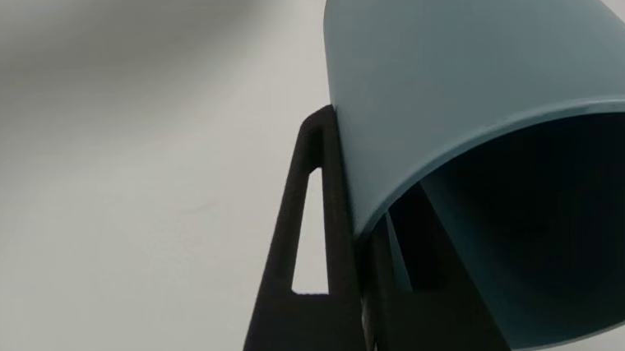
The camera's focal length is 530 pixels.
### Depth to point <263, 187>, please. (Unit: m) Number only.
0.313

### How much distance separates the camera from point <243, 255>? (Unit: m) Number only.
0.316

### what is distance of point <218, 49> to the camera
(Unit: m) Number only.
0.301

